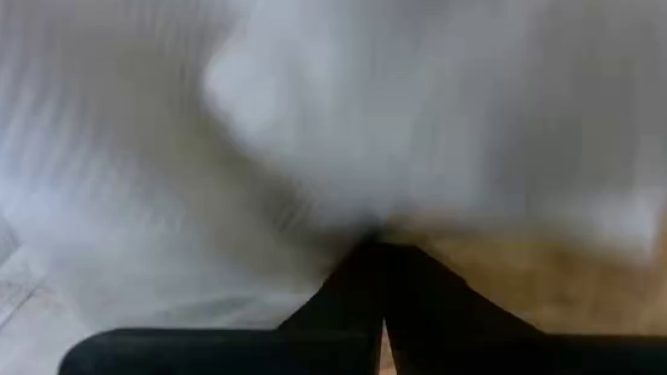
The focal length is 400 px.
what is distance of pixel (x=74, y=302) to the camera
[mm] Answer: 103 millimeters.
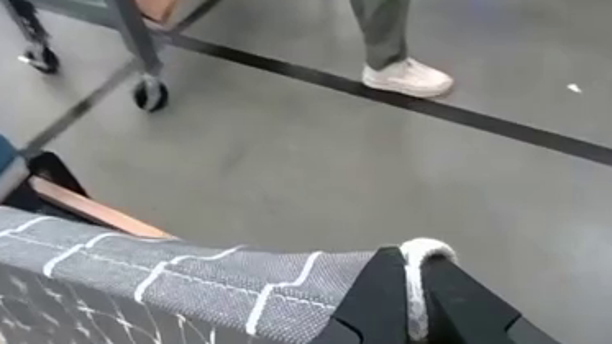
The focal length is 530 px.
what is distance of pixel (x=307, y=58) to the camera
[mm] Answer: 2338 millimeters.
